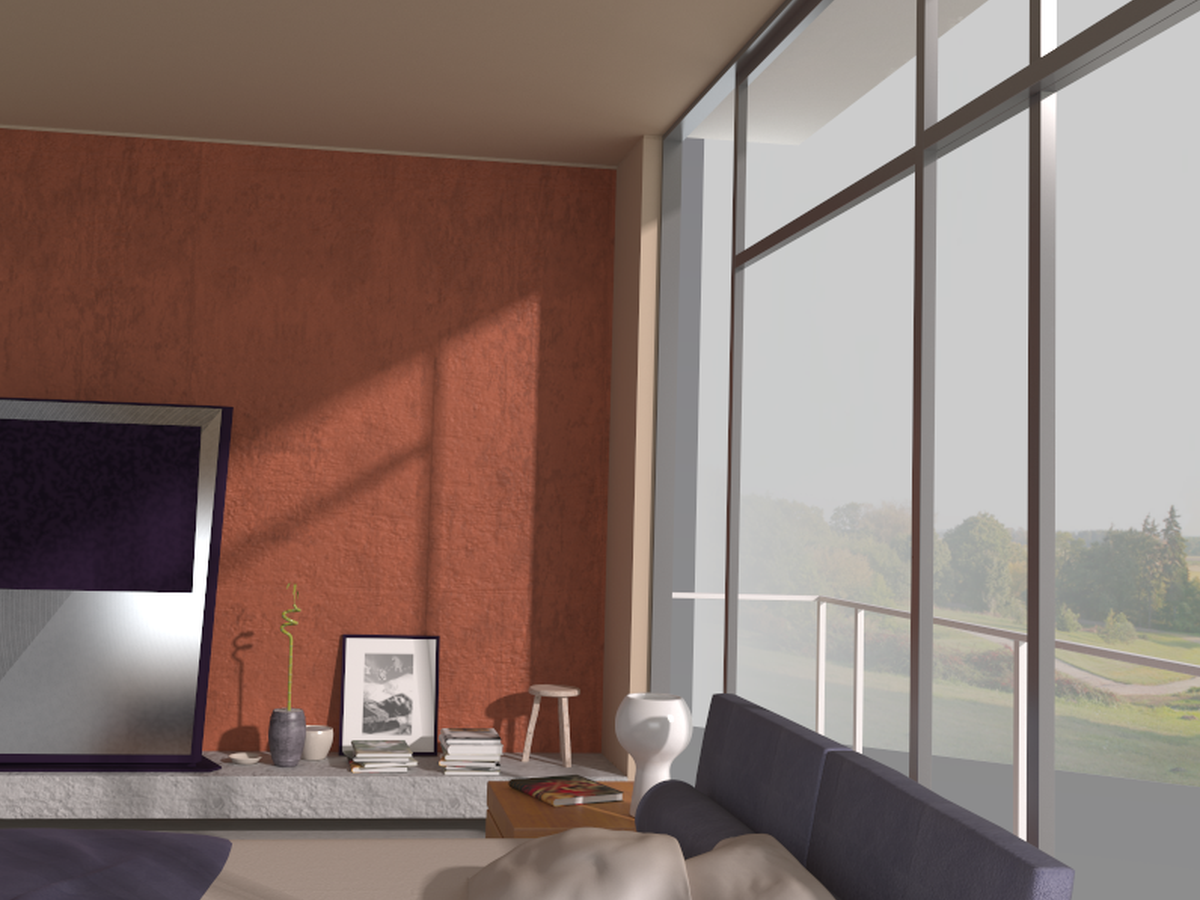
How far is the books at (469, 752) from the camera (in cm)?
601.0
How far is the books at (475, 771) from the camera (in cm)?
600.5
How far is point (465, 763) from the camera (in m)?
5.976
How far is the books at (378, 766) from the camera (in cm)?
597.5
